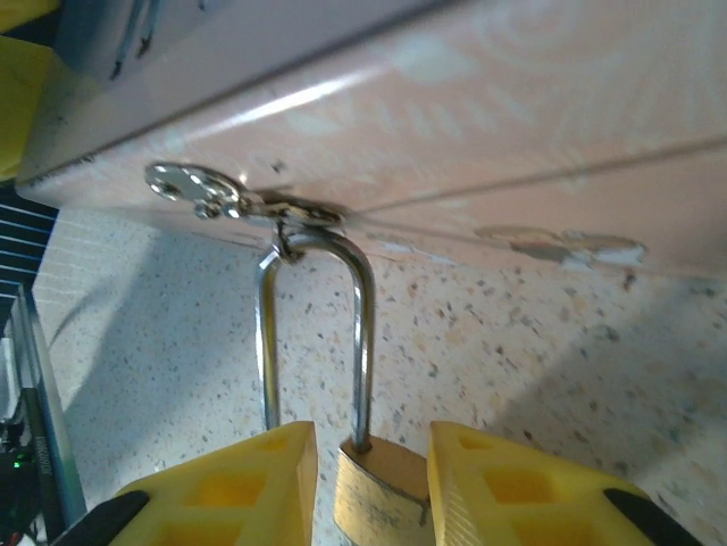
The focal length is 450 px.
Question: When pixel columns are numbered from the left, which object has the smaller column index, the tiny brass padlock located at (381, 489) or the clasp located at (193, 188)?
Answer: The clasp

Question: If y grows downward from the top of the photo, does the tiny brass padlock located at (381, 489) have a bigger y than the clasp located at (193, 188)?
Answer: Yes

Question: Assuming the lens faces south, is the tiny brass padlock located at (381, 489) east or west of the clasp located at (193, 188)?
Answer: West

